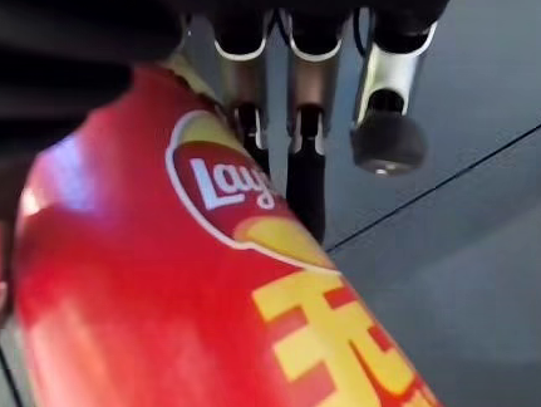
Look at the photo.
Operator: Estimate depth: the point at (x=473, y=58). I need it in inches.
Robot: Somewhere near 11.1 in.
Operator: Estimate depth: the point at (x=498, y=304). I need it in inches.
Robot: Somewhere near 10.2 in.
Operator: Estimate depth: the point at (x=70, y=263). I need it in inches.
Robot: Somewhere near 3.1 in.
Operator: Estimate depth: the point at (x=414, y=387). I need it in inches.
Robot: Somewhere near 3.1 in.
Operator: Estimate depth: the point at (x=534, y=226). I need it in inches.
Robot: Somewhere near 9.9 in.
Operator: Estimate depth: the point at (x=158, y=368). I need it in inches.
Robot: Somewhere near 2.6 in.
